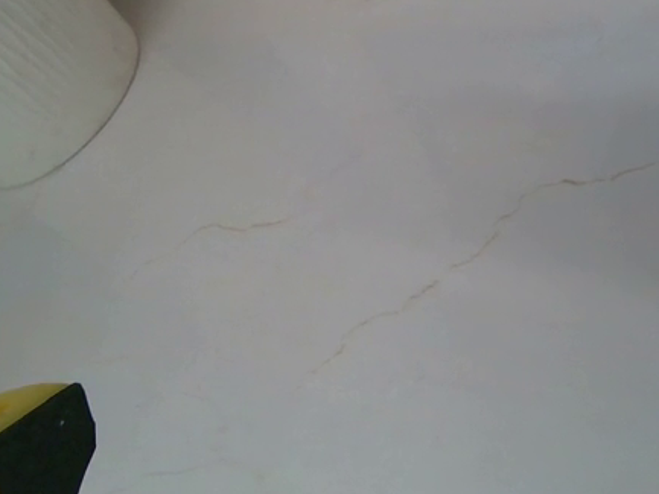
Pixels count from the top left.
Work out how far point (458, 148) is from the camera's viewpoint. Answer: Roughly 14.5 inches from the viewpoint.
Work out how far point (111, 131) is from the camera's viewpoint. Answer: Roughly 22.2 inches from the viewpoint.
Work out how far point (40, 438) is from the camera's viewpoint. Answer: Roughly 3.4 inches from the viewpoint.
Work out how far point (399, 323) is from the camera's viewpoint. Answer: Roughly 13.2 inches from the viewpoint.
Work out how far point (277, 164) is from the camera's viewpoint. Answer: Roughly 17.3 inches from the viewpoint.
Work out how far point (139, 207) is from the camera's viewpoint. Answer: Roughly 19.4 inches from the viewpoint.
